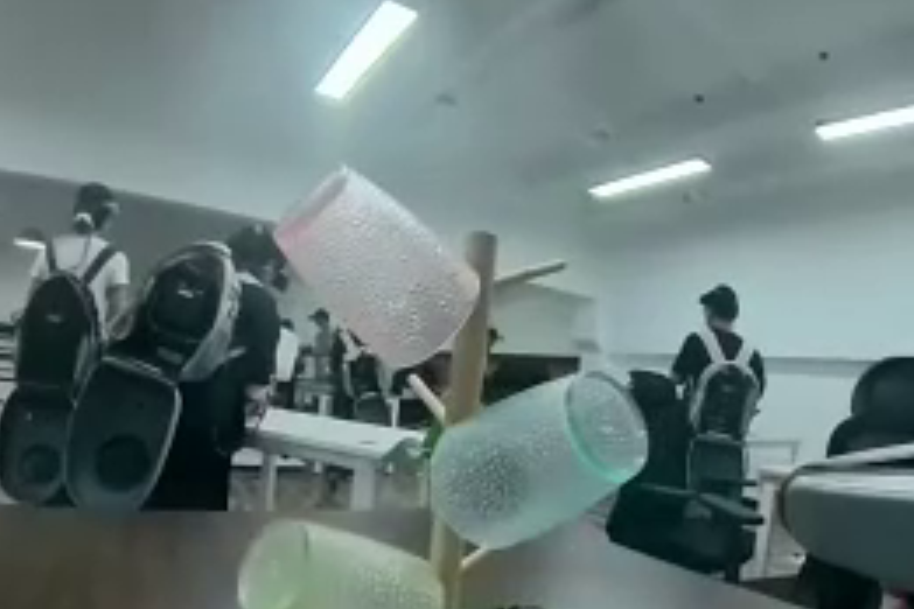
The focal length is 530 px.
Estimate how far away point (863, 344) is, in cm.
422.7
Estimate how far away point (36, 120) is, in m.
3.186
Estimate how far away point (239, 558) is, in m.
0.601
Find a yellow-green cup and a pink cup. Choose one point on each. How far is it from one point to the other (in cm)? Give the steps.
Yellow-green cup: at (330, 582), depth ≈ 24.3 cm
Pink cup: at (379, 264), depth ≈ 26.1 cm
Offset across the image ≈ 16.0 cm
Depth offset = 26.1 − 24.3 = 1.8 cm
Straight-line distance = √(offset across the image² + depth offset²) = √(16.0² + 1.8²) = 16.1 cm
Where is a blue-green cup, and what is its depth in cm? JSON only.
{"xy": [544, 456], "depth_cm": 24.9}
